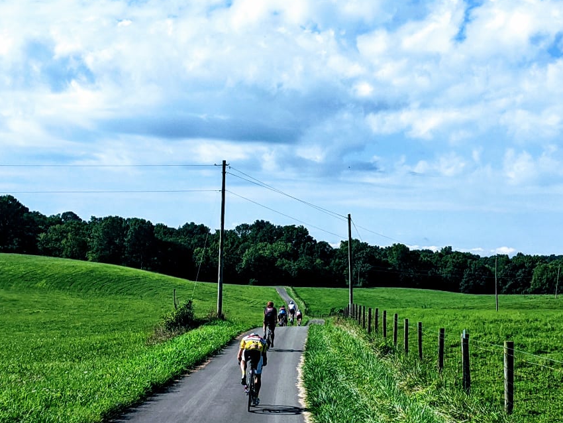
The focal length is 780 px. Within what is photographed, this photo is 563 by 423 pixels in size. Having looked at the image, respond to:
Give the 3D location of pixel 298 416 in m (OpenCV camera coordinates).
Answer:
(0.32, 3.94, 14.74)

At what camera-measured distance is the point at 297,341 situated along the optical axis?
3743 centimetres

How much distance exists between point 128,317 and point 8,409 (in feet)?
137

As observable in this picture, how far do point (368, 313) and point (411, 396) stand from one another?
27.4 m

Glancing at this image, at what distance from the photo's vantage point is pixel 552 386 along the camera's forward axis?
64.0 feet

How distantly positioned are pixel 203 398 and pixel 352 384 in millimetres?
3469

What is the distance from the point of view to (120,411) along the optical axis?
49.3ft

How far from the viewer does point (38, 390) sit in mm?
16761

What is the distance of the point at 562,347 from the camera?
2992 cm

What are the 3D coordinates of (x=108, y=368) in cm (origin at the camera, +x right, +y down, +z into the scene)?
(-490, 449, 2190)

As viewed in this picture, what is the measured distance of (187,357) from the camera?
2576 centimetres

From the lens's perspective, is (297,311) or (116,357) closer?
(116,357)

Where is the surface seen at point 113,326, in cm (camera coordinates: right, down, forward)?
(-1034, 718, 4769)

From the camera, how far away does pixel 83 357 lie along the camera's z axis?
2706 cm

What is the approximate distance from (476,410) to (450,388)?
8.35 ft

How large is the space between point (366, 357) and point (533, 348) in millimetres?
9750

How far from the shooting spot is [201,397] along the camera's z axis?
56.6 feet

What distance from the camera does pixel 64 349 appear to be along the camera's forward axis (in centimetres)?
3056

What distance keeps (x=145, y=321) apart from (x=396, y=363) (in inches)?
1370
